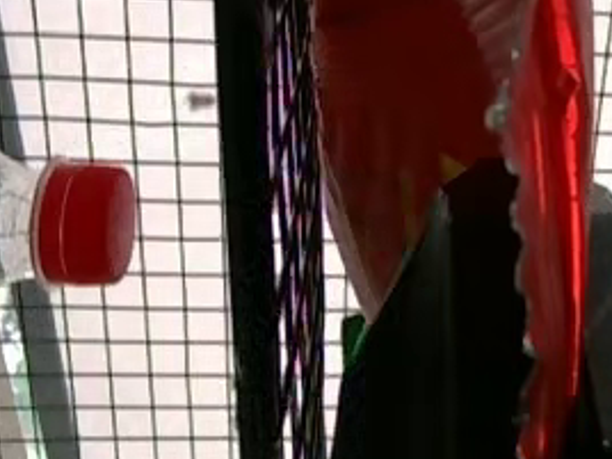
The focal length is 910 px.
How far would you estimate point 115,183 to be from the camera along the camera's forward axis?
253 millimetres

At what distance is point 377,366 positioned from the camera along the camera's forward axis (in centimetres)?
7.2

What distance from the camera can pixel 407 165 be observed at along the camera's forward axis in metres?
0.128

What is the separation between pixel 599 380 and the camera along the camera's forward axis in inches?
2.60

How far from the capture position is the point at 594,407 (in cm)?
6.5
